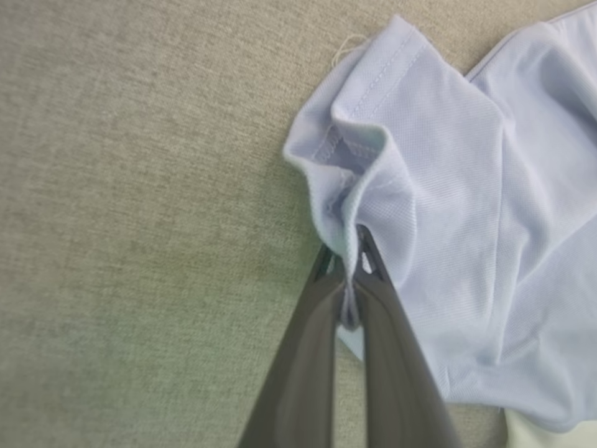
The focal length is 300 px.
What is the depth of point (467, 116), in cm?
13.9
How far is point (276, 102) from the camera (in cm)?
11.4
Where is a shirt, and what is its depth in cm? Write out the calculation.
Location: (531, 217)
Edge pixels: (507, 36), (512, 409)
Size in the image = sqrt((512 - 507)^2 + (409 - 36)^2) = 373 px
True size ≈ 20.0 cm
Distance = focal length * true size / size in the image = 300 * 20.0 / 373 = 16.1 cm
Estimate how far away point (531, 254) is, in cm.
16.1
